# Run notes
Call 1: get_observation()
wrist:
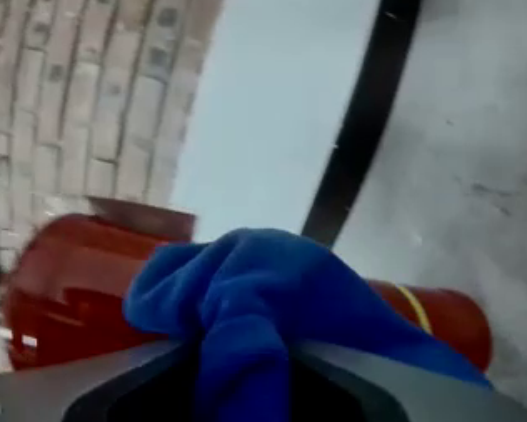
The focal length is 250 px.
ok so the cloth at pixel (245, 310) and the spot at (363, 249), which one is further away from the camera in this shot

The spot at (363, 249).

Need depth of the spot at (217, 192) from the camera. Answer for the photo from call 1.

0.448 metres.

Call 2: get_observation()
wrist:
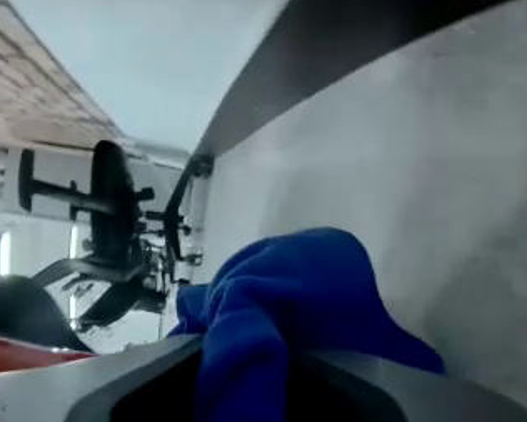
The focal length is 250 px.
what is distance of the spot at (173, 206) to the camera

1.072 metres.

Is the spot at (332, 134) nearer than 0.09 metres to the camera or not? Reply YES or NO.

NO.

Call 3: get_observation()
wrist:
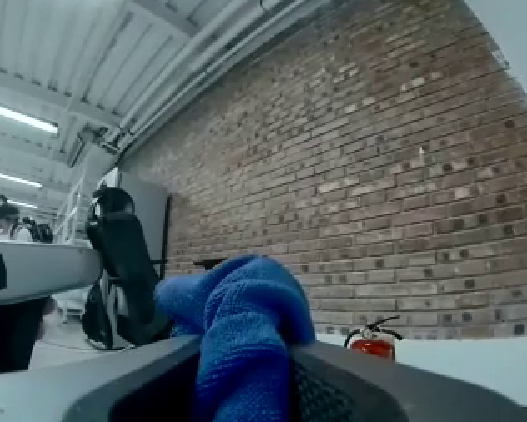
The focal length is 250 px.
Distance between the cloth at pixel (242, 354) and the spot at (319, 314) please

1.174 metres.

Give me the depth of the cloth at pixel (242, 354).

0.076 metres.

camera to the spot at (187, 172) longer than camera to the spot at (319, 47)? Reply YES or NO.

YES.

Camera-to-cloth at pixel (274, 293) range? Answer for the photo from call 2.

0.100 metres.

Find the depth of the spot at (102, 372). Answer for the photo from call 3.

0.060 metres.

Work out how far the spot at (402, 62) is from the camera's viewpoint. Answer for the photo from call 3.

1.052 metres.

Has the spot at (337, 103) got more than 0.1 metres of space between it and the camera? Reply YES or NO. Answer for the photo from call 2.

YES.

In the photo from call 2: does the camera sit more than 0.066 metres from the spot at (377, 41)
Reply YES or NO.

YES.

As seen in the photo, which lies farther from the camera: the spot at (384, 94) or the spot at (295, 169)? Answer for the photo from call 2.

The spot at (295, 169).

